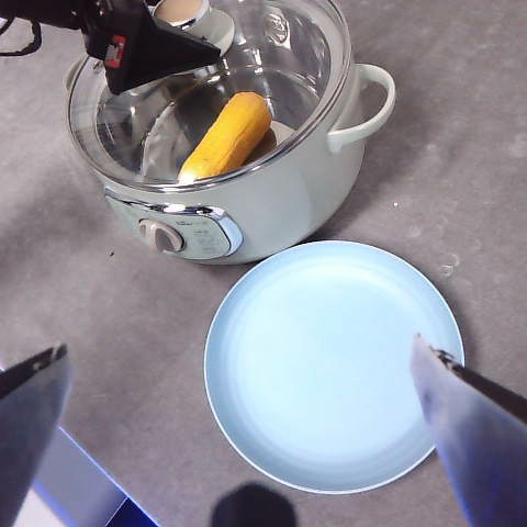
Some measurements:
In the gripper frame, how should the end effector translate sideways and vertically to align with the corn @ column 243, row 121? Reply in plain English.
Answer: To center the corn @ column 243, row 121 on the tool axis, the gripper moves 0.002 m to the left and 0.030 m up.
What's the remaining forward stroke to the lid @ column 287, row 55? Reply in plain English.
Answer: It's 0.400 m.
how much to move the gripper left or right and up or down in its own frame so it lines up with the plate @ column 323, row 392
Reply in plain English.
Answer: The alignment correction needed for the plate @ column 323, row 392 in the gripper's frame is 0.062 m to the right and 0.165 m down.
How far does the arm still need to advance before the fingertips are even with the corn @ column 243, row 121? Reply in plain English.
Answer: It's 0.340 m.
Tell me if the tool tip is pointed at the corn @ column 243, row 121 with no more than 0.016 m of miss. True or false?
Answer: False.
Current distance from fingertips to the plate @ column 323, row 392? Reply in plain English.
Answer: 0.275 m from the fingertips.
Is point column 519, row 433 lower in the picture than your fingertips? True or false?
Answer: True.
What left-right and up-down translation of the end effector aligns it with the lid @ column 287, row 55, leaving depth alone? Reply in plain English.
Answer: 0.040 m to the right and 0.085 m up in the end effector's frame.
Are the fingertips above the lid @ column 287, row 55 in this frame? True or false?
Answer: False.
